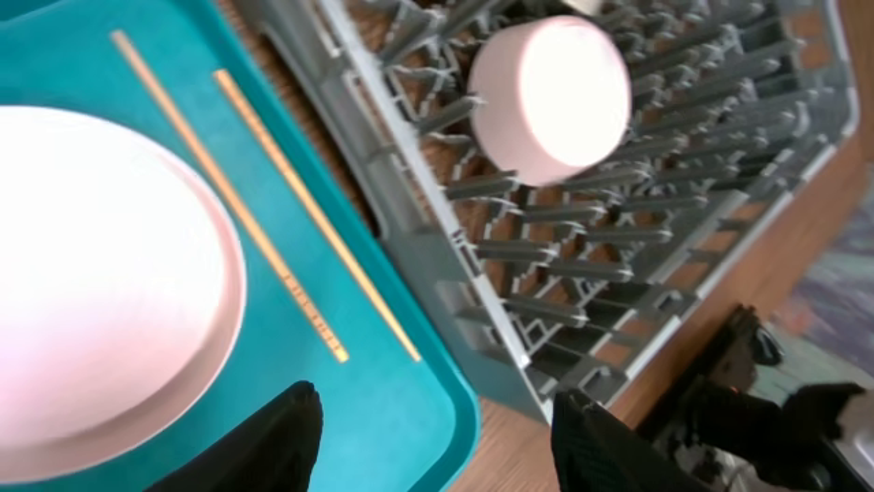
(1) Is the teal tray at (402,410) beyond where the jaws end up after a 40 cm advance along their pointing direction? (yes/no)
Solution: No
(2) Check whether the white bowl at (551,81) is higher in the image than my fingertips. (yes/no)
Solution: Yes
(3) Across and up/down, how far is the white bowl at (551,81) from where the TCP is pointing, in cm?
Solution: 7.0 cm right; 4.4 cm up
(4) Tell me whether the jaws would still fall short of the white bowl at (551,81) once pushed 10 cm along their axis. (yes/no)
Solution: Yes
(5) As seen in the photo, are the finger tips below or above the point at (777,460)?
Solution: Above
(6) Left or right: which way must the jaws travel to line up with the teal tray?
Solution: Left
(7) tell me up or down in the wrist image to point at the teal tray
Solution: Down
